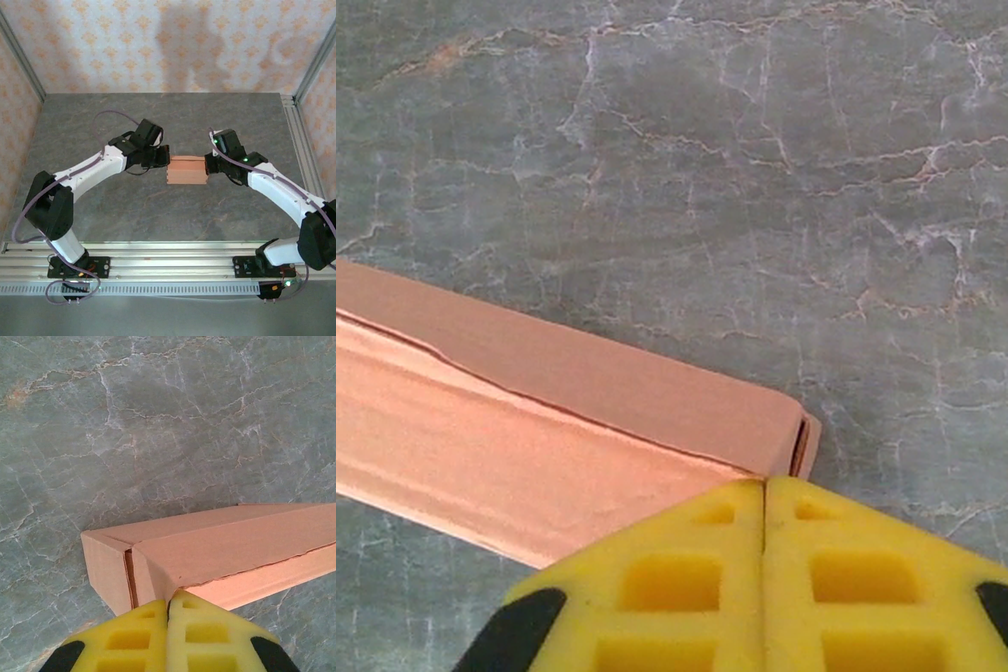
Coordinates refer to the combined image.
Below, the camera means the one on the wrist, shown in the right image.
Q1. Where's the box near 432,400 relative to the claw, left or right? Answer in JSON.
A1. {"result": "left"}

Q2. What's the approach-axis offset to the box near 432,400 from the fingertips? In mm, please. A rough figure will do. Answer in JSON.
A2. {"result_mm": 28}

